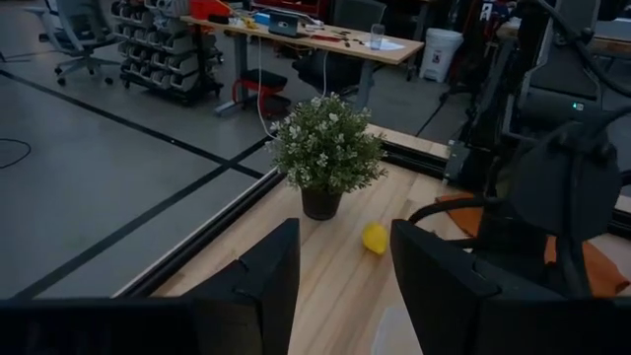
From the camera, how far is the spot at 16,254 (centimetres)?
154.2 cm
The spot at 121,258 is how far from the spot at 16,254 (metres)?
0.504 m
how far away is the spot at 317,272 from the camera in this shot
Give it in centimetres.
49.6 cm
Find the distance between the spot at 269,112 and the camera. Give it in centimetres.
303.0 cm
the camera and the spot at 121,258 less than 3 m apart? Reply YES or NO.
YES
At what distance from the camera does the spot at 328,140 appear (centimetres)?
47.4 cm
